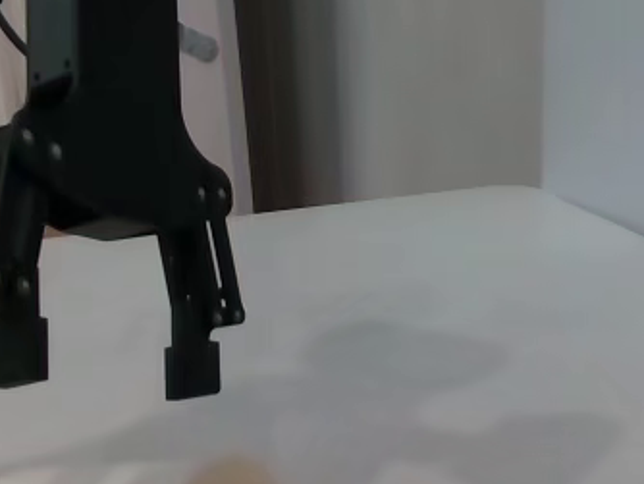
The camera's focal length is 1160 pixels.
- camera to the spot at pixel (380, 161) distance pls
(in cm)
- Around 169.0 cm
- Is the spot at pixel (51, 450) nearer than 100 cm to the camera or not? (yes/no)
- Yes
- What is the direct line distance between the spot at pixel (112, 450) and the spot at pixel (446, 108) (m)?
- Around 1.002 m
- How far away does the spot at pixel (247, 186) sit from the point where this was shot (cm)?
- Around 187.2 cm
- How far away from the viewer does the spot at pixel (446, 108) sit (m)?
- Around 1.452 m
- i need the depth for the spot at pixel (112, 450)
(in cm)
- Around 51.5 cm
